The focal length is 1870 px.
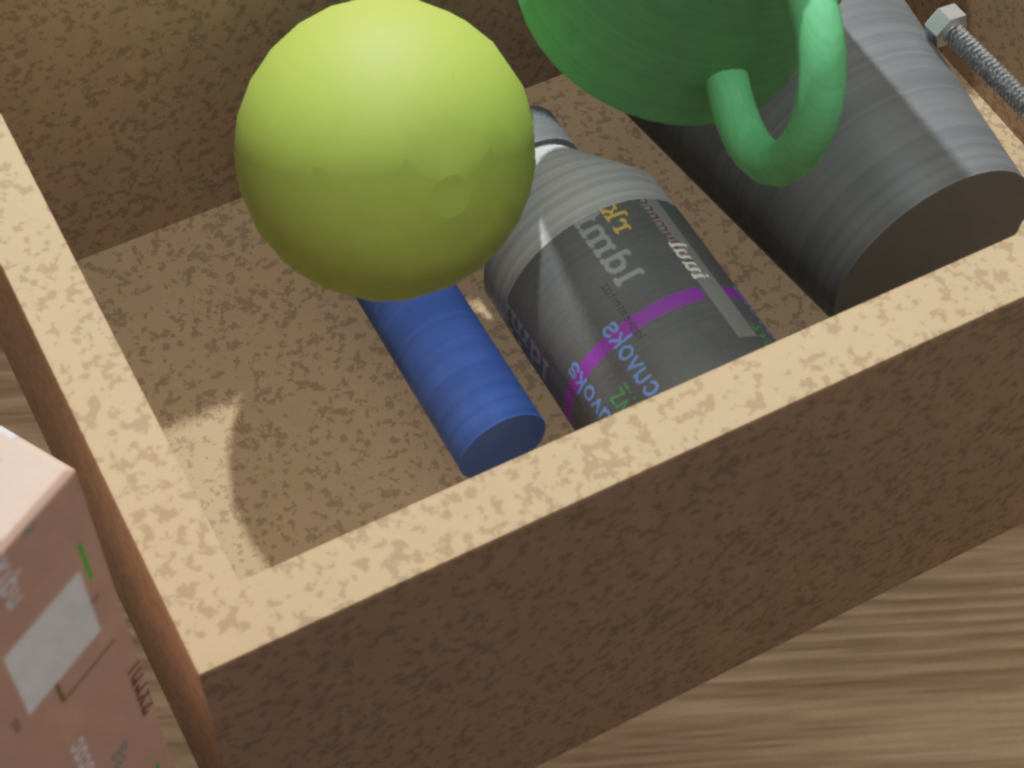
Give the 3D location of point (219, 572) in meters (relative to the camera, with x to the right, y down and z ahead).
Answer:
(-0.052, 0.033, 0.329)

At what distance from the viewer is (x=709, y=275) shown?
0.453 meters

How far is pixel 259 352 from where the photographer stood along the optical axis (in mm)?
497

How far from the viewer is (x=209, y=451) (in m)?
0.480

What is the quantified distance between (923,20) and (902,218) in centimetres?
14.4

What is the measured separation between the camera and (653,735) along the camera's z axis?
1.449 feet

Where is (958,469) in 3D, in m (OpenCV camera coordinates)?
(0.101, 0.019, 0.423)

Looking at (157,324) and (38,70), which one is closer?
(38,70)

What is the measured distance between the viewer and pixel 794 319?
1.663 ft

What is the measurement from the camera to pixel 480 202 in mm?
433

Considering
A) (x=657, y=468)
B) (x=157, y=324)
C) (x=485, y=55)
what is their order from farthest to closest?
(x=157, y=324) → (x=485, y=55) → (x=657, y=468)

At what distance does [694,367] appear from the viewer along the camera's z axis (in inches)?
17.05

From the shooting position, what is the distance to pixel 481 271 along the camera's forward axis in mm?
514

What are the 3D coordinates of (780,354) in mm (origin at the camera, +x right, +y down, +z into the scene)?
(51, -6, 357)

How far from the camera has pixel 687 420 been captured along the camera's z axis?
0.349m

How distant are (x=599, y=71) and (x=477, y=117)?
3.0cm

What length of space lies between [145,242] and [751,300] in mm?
168

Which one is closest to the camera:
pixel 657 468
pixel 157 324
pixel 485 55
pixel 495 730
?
pixel 657 468

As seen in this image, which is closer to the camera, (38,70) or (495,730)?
(495,730)

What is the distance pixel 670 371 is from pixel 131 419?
13.9 centimetres

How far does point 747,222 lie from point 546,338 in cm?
6.4

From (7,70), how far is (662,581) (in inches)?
7.91

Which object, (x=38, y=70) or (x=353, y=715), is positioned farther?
(x=38, y=70)
